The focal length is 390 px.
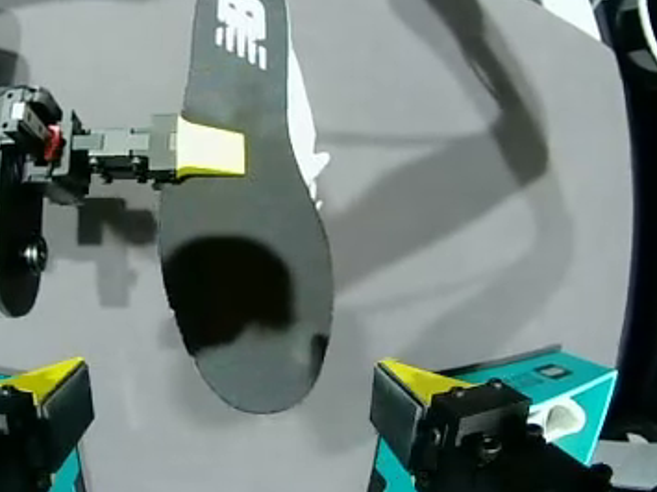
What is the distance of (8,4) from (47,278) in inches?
14.37

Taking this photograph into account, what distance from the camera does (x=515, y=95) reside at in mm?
540

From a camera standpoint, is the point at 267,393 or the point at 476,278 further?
the point at 476,278

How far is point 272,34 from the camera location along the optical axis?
8.04 inches

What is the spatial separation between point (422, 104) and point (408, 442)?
468 millimetres

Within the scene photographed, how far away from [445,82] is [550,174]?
247 millimetres

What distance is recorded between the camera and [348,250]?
45.9 cm

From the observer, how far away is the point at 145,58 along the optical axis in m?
0.370

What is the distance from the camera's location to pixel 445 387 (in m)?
0.092

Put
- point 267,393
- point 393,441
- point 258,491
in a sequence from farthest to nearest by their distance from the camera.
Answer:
1. point 258,491
2. point 267,393
3. point 393,441

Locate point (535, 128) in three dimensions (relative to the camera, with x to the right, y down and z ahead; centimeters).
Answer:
(34.8, -18.0, 55.7)

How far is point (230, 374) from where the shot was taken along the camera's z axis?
0.608ft

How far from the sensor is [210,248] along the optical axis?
0.187m

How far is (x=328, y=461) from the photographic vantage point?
0.473 m

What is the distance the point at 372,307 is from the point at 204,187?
32.6 centimetres

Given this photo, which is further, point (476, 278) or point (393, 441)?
point (476, 278)

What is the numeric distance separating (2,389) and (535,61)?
74.8 centimetres

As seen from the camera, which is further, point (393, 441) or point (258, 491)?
point (258, 491)

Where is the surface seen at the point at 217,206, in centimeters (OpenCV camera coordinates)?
(-5.5, -2.0, 19.0)

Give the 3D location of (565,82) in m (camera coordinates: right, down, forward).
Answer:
(0.459, -0.284, 0.586)

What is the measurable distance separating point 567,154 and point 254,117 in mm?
615

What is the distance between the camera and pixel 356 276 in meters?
0.464

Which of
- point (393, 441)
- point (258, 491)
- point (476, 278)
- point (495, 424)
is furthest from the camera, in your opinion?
point (476, 278)
